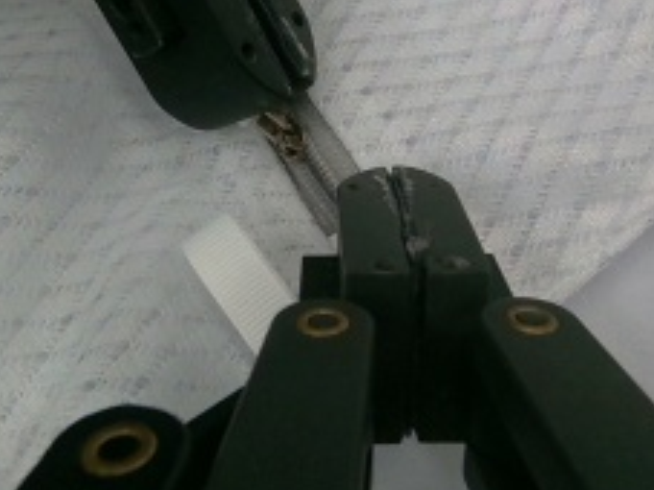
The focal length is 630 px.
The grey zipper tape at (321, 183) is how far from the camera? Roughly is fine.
5 inches

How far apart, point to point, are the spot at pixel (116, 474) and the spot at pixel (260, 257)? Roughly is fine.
2 inches

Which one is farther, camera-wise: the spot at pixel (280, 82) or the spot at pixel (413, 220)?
The spot at pixel (280, 82)

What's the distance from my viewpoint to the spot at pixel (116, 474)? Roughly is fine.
2 inches

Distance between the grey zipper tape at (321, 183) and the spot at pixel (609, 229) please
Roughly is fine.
2 inches

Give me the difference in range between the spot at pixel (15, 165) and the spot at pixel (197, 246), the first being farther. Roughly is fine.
1 inch

